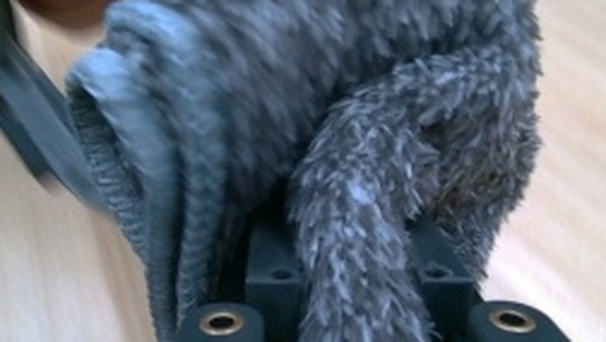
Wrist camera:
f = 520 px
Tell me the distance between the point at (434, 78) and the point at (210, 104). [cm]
4.0

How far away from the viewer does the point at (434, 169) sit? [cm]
9.7

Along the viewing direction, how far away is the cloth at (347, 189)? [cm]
8.3

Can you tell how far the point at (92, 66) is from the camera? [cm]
8.4

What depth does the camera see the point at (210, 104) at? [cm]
8.2

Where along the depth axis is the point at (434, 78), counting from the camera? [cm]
9.4

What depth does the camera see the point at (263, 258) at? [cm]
8.1

